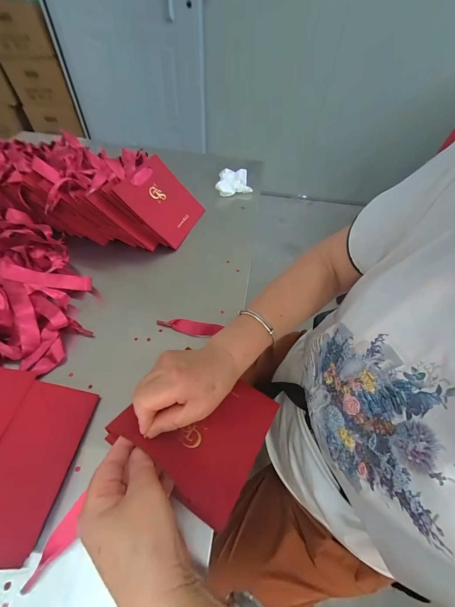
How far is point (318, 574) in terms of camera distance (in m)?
0.36

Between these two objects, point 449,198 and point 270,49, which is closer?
point 449,198

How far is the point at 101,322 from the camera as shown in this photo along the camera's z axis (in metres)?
0.45

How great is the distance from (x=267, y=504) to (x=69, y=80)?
7.405 feet

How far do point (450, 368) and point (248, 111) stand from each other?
54.5 cm

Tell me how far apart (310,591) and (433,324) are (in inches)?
16.10

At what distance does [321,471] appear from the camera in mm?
326

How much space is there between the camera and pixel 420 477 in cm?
18.7

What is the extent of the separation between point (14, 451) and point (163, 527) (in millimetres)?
184

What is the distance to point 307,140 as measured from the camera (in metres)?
0.69

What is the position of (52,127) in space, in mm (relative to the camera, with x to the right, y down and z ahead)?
(-1254, -1261, 1875)

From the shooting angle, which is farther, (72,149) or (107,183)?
(72,149)

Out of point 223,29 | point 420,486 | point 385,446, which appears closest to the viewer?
point 420,486

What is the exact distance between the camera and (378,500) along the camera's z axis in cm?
22.4

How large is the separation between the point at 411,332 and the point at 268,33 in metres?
0.37

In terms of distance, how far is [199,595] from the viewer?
0.561 feet

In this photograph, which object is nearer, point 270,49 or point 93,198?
point 270,49

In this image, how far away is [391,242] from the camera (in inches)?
10.00

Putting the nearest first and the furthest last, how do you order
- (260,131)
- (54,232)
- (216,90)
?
(216,90) < (54,232) < (260,131)

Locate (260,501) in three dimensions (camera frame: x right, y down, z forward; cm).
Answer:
(5.0, 30.6, 40.5)

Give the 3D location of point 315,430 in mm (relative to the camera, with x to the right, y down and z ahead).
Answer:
(103, 148, 306)

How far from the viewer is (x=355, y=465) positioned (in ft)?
0.82

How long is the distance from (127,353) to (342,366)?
0.36m
